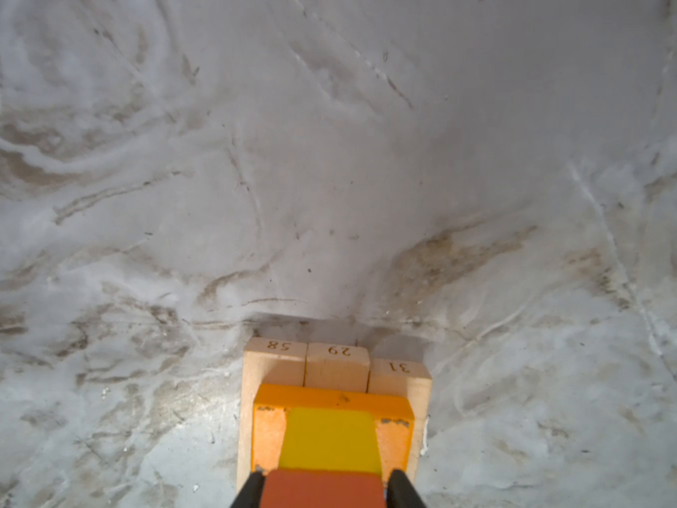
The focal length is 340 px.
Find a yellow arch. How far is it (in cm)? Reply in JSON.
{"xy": [330, 439], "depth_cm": 10.2}
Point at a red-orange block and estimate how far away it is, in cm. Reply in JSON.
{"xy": [323, 499], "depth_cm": 8.1}
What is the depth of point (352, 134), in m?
0.123
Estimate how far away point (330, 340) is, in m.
0.143
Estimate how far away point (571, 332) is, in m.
0.140
